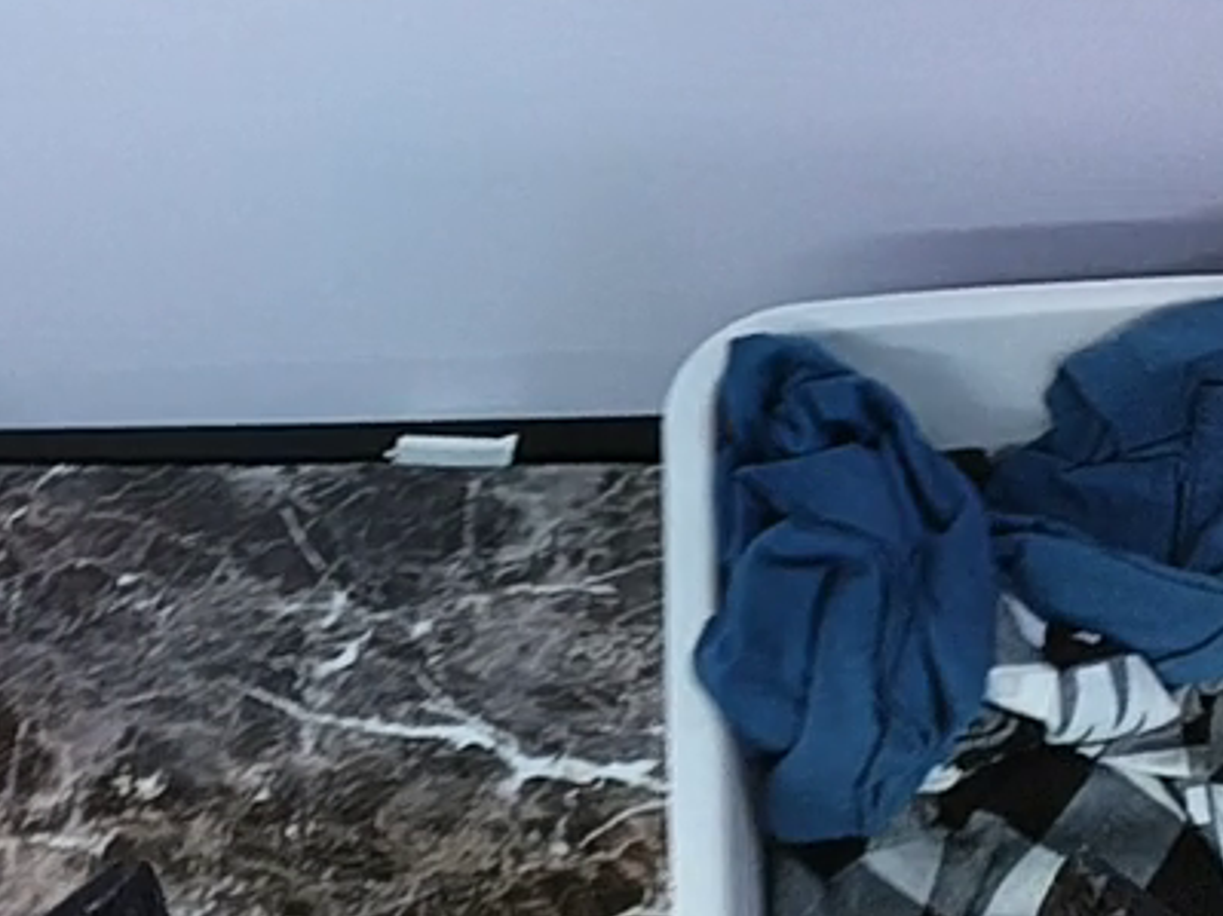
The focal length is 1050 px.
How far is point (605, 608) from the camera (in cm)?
44.1
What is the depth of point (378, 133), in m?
0.379
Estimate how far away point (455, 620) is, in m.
0.446
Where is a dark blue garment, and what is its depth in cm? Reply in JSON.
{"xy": [859, 580], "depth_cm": 24.5}
